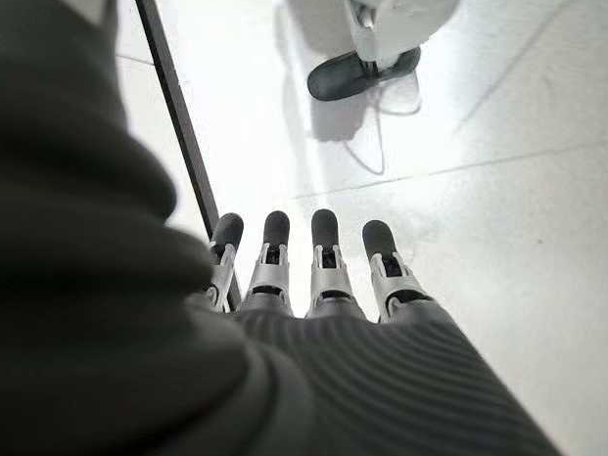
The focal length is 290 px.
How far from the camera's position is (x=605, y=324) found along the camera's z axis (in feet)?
1.75

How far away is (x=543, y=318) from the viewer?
0.56 metres

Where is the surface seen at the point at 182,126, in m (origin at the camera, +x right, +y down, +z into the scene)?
(-0.235, -0.197, 0.548)

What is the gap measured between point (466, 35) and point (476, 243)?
0.34m

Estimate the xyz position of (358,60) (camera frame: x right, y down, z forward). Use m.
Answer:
(0.087, -0.272, 0.484)

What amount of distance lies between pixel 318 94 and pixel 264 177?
0.18 metres

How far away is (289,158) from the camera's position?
573 millimetres

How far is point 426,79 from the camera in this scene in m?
0.50

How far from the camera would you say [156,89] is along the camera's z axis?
483mm

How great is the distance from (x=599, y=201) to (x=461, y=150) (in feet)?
0.73

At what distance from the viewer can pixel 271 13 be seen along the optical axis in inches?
20.23

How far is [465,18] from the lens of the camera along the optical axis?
472mm

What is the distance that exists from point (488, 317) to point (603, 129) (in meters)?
0.35

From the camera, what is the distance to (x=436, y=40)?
488mm

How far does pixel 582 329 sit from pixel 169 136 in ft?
2.63

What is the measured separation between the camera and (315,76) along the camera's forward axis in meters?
0.51

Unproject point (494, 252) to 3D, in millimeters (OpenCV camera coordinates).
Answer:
(337, 44, 550)

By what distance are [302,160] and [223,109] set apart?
190mm
